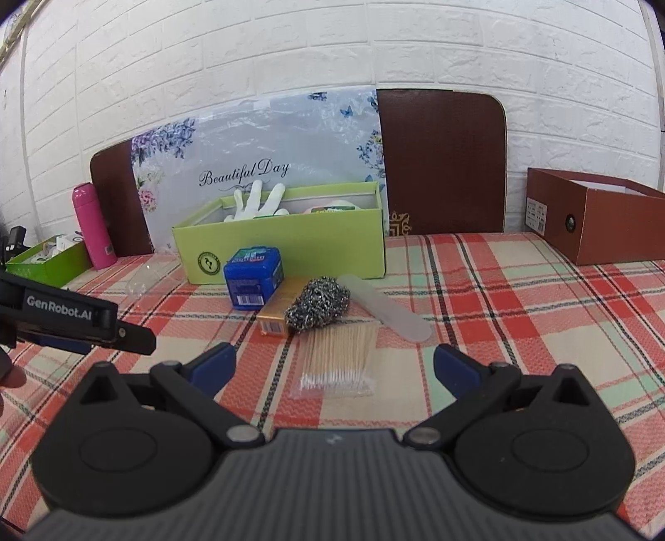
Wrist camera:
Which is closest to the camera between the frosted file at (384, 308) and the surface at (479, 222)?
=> frosted file at (384, 308)
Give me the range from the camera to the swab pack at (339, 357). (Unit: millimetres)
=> 261
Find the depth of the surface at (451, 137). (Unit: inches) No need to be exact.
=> 17
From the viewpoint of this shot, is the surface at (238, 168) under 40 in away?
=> yes
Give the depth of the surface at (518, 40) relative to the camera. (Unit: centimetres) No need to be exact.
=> 35
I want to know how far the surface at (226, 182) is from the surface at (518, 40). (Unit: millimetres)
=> 590
